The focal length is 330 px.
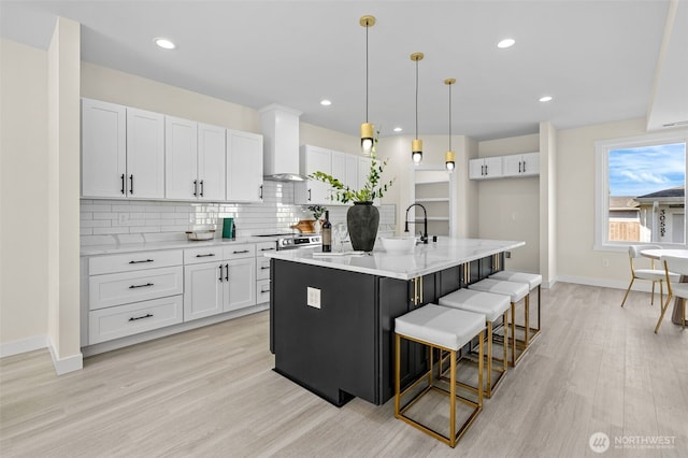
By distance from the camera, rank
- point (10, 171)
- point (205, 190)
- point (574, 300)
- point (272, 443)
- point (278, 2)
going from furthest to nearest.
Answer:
point (574, 300) > point (205, 190) > point (10, 171) > point (278, 2) > point (272, 443)

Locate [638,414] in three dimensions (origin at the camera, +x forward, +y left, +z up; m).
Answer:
(2.03, -1.78, -1.12)

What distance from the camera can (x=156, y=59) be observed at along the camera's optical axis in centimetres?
326

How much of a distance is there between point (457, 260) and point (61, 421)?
2.58 metres

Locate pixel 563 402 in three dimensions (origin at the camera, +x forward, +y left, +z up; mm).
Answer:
(2162, -1420, -1121)

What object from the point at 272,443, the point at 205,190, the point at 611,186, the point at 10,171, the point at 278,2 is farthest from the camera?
the point at 611,186

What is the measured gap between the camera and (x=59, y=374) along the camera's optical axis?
8.38 feet

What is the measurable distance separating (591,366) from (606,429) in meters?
0.92

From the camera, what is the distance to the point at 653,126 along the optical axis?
4824 mm

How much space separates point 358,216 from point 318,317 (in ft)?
2.60

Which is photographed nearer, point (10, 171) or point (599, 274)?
point (10, 171)

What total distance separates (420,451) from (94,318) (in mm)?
2793

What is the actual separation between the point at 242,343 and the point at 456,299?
6.61 feet

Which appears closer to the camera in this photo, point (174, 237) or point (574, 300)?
point (174, 237)

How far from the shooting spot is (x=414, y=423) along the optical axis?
1935mm

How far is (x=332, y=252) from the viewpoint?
100 inches

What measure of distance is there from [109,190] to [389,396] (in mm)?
3060

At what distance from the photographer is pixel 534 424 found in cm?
194

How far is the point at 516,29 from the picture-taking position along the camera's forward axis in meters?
2.73

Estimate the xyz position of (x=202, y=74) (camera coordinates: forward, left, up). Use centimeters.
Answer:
(359, 152, 165)

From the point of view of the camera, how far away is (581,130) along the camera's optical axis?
5.70 m

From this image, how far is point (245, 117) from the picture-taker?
4.66m

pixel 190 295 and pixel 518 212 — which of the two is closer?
pixel 190 295
